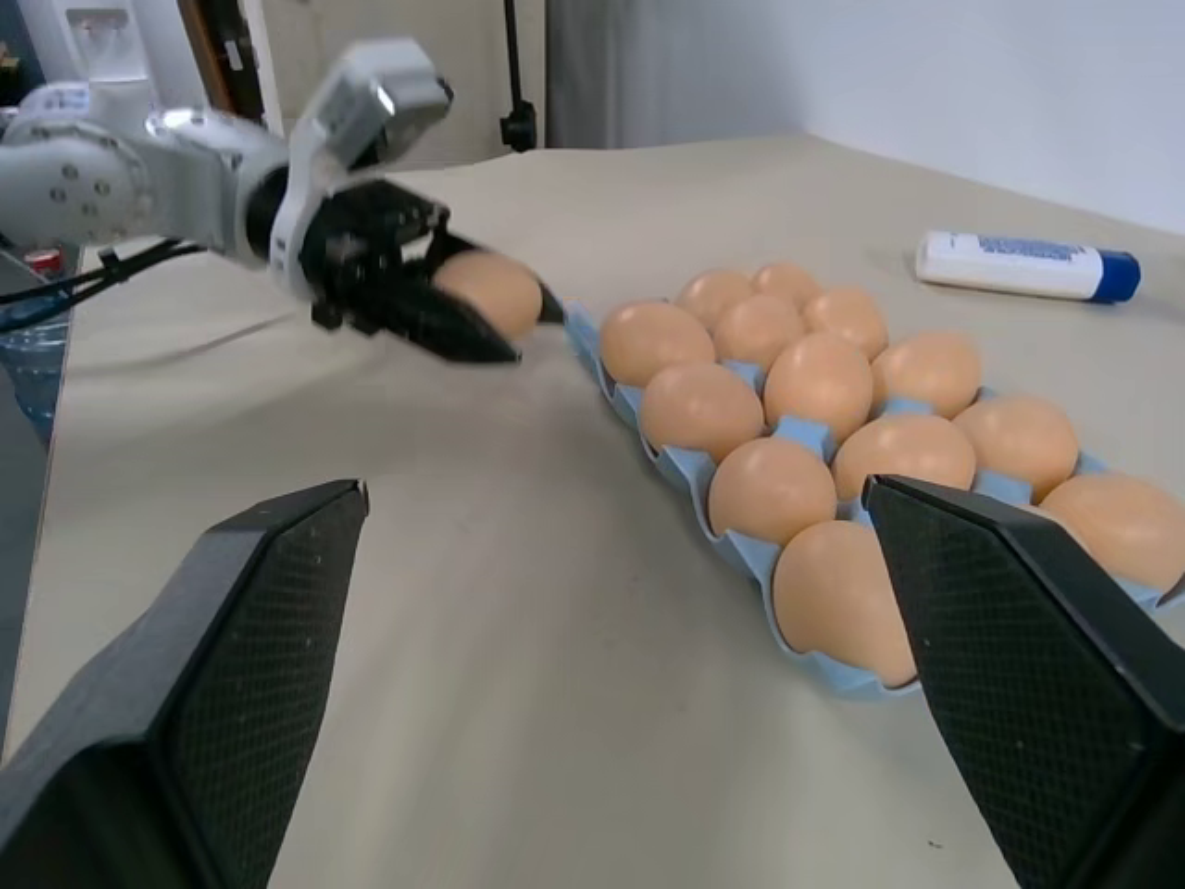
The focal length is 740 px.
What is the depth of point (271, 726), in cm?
7.0
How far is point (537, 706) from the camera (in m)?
0.209
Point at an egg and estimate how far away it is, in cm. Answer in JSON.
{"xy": [697, 406], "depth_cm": 27.2}
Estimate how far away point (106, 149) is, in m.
0.301
